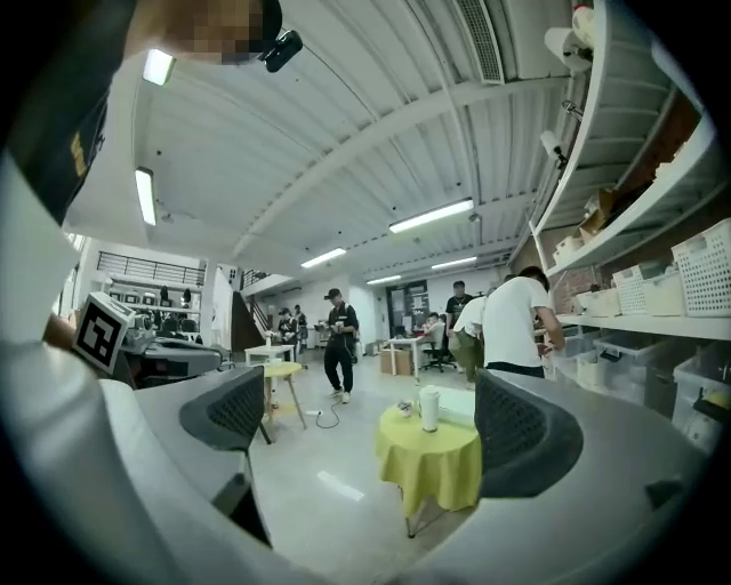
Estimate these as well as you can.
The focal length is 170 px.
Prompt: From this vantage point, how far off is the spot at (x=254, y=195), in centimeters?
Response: 198.6 centimeters, roughly.

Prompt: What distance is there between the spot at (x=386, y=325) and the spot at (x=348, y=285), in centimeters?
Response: Roughly 184.0 centimeters.

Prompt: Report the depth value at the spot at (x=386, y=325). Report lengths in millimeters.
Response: 5681 millimeters or so.

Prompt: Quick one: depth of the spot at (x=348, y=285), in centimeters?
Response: It's 553.9 centimeters away.

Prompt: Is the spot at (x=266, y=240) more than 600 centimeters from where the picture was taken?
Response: No.

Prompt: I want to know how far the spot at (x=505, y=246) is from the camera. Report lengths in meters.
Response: I'd estimate 3.787 meters.

